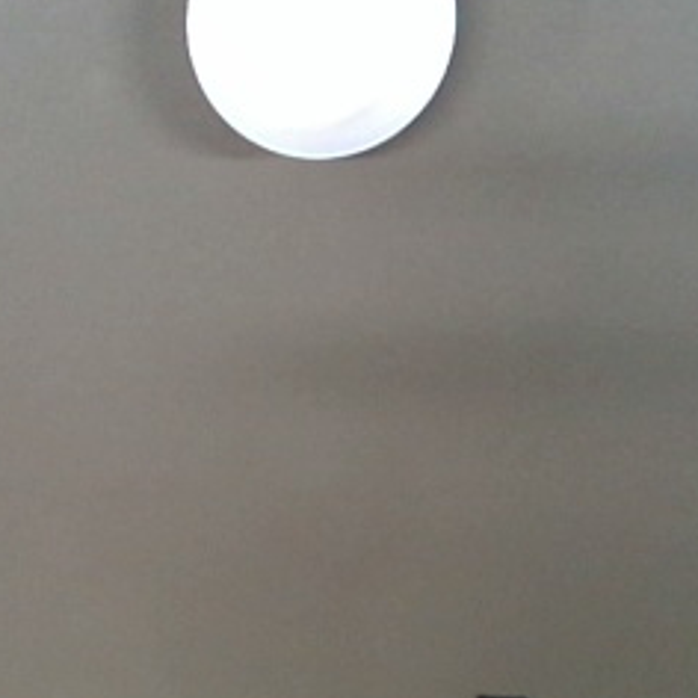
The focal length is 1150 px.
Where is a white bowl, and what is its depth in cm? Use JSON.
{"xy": [320, 13], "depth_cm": 53.8}
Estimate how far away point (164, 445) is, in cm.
60.5
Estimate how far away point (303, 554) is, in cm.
62.2
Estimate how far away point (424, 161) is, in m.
0.57
